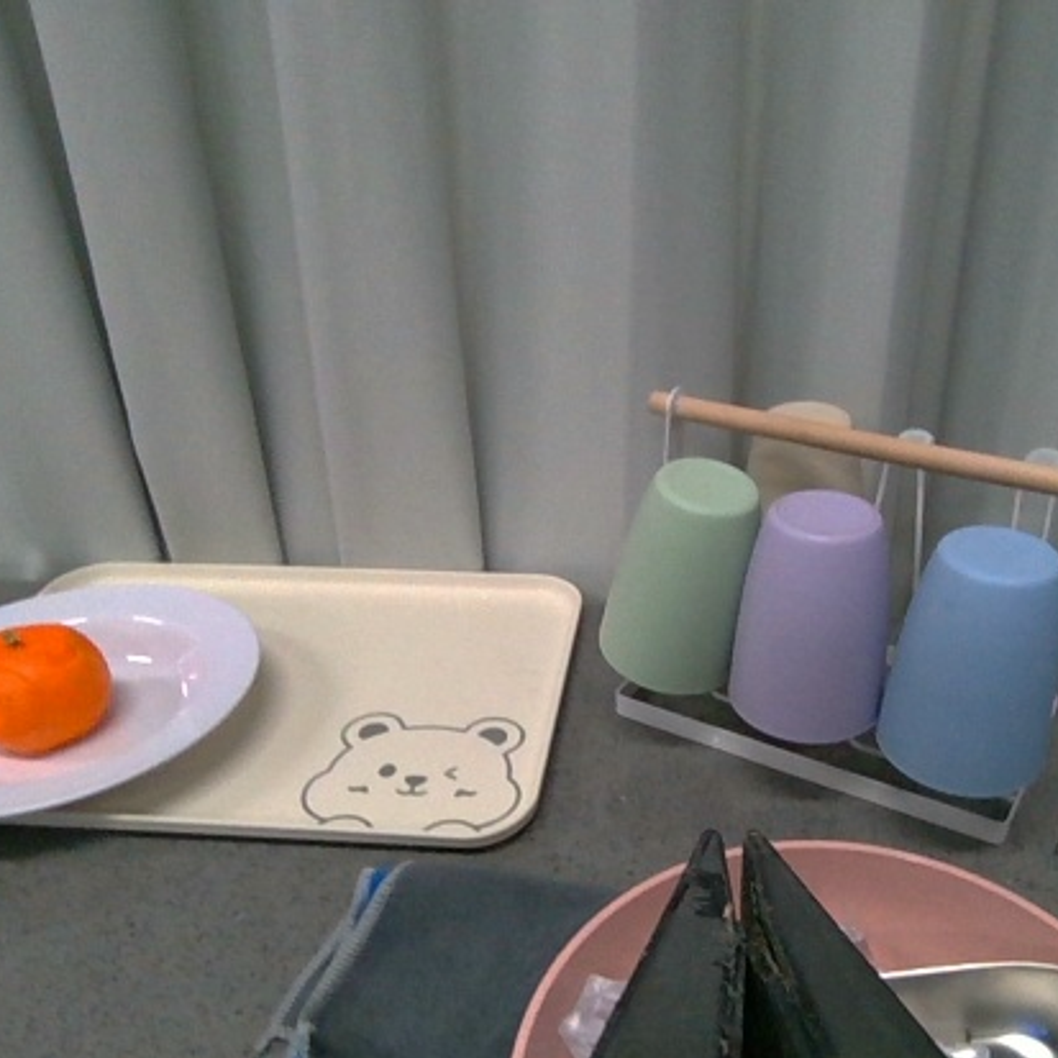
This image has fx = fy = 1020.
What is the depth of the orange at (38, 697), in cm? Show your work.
Real size ≈ 7.2 cm
Edges: (26, 625), (47, 751)
Size in pixels = √((47 − 26)² + (751 − 625)²) = 128 px
Distance = focal length × real size / size in pixels = 1020 × 7.2 / 128 = 57.4 cm
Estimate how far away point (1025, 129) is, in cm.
58.7
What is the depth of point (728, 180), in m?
0.59
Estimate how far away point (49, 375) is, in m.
0.67
